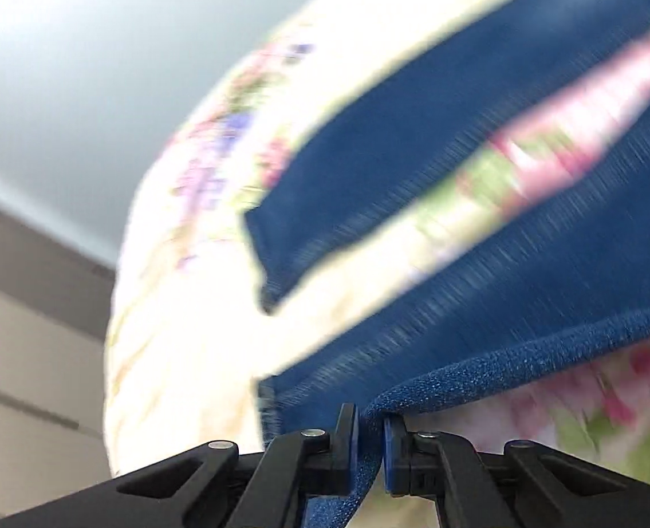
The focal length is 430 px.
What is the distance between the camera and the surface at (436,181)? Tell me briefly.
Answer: Estimated at 30.7 cm.
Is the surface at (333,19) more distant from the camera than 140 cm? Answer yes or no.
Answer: No
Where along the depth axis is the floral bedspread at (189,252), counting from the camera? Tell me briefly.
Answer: Approximately 55.4 cm.
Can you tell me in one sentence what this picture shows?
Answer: A black two-jawed gripper is pinching the edge of a pair of dark blue denim pants lying on a pale, floral-patterned cloth.
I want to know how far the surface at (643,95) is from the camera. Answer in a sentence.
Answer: Its depth is about 21.9 cm.
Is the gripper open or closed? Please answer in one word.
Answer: Closed
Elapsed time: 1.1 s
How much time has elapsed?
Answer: 1.1 seconds
